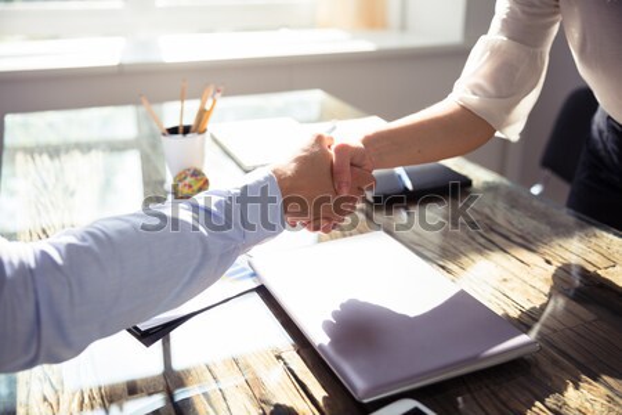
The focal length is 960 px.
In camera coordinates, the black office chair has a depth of 2.25 meters.
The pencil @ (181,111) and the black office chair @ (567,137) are 1.05 meters apart.
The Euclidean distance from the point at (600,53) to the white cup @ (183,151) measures 0.67 meters.
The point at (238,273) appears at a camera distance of 1.33 meters.
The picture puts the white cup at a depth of 1.57 meters.
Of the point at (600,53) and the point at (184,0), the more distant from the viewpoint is the point at (184,0).
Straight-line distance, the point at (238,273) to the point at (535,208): 0.51 meters.
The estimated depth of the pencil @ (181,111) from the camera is 1.58 meters.
